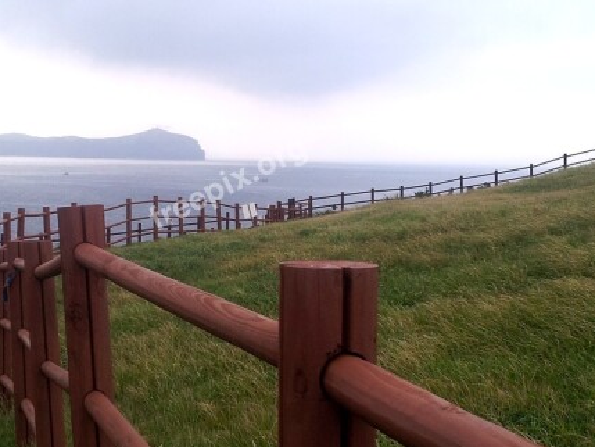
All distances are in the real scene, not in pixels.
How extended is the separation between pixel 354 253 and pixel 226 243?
4.90 meters

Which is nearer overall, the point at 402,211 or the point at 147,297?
the point at 147,297

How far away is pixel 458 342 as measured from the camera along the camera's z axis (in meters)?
5.47

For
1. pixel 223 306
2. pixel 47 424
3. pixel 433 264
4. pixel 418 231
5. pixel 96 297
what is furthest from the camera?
pixel 418 231

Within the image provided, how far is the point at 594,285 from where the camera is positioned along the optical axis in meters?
6.34

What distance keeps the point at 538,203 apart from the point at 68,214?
41.7 feet

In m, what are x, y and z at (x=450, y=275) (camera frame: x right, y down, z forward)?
(1.57, 0.54, 8.07)

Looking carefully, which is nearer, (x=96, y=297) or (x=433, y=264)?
(x=96, y=297)

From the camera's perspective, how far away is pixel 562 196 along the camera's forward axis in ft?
52.4

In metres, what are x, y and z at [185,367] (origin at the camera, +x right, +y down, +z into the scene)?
(-0.87, 1.11, 5.91)

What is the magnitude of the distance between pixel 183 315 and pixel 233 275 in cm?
864

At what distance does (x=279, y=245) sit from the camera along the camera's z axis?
13491 mm

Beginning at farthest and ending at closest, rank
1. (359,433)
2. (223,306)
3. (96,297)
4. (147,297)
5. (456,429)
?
(96,297) > (147,297) > (223,306) > (359,433) > (456,429)

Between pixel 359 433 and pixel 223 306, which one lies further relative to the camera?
pixel 223 306

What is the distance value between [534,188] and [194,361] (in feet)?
60.6

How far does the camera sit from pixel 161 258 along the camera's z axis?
1367 cm

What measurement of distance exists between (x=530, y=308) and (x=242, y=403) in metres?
2.38

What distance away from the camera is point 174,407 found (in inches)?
200

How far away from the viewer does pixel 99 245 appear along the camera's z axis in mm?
2720

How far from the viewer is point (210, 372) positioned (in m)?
5.76

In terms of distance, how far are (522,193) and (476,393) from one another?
17.5 metres

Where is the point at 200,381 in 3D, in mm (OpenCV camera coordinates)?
(-714, 1156, 5637)

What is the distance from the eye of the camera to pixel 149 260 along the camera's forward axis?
1360 cm
